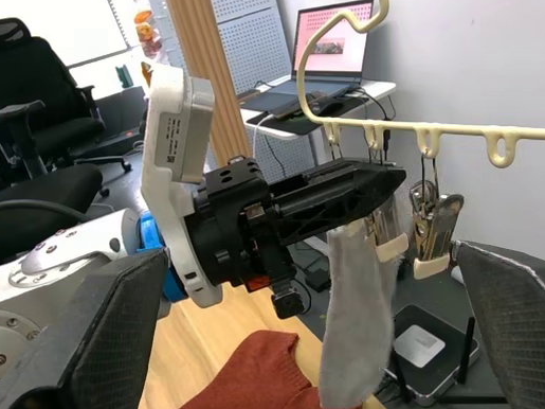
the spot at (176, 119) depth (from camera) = 16.6 cm
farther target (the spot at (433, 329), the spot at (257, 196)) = the spot at (433, 329)
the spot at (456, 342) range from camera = 102.5 cm
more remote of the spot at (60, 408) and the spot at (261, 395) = the spot at (261, 395)
